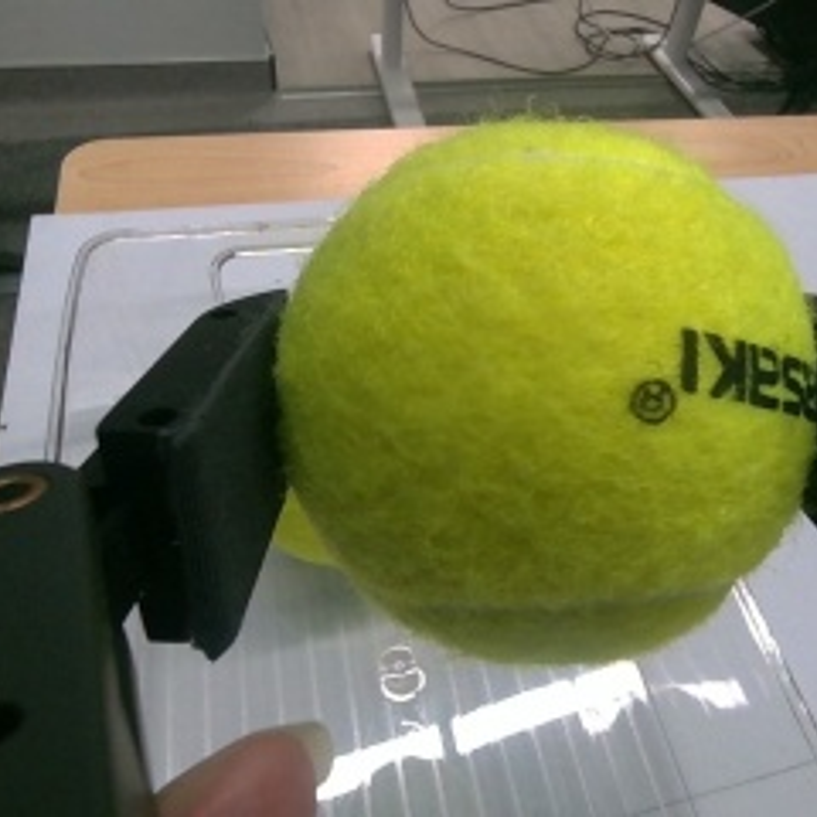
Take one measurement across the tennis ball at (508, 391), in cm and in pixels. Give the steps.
Actual size ≈ 6.5 cm
Opposite edges: (280, 391), (811, 391)
Size in pixels = 811 - 280 = 531 px
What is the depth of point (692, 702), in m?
0.23
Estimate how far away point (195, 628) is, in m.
0.08
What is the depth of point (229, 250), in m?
0.24
